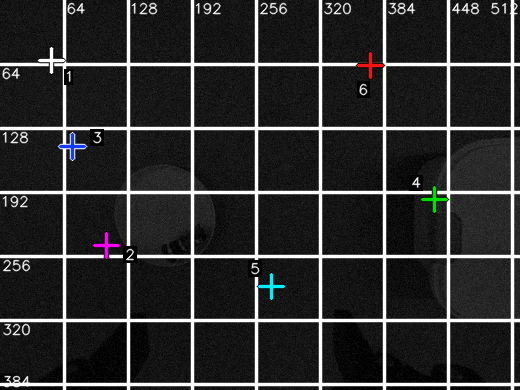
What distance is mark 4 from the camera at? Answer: Maybe 39.2 centimetres.
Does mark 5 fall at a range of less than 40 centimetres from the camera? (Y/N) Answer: N
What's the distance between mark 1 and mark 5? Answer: Roughly 56.2 centimetres in a straight line.
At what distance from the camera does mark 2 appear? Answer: Close to 59.2 centimetres.
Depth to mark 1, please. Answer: The camera is 55.2 centimetres from mark 1.
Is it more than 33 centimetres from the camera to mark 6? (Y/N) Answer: Y
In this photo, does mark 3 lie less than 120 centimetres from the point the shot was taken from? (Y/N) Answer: Y
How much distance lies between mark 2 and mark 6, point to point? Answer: The distance is about 56.7 centimetres.
